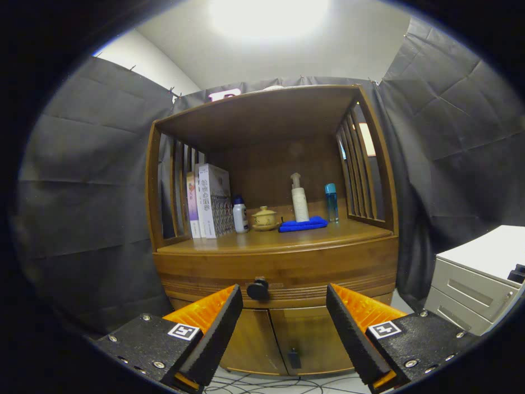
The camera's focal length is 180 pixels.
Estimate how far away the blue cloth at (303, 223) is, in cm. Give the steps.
Actual size: about 13.3 cm
Edges: (279, 227), (327, 220)
Size in the image = sqrt((327 - 279)^2 + (227 - 220)^2) = 49 px
Distance from the camera = focal length * actual size / size in the image = 180 * 13.3 / 49 = 48.9 cm
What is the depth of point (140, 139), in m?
0.86
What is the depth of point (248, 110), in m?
0.41
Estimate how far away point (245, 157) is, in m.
0.72
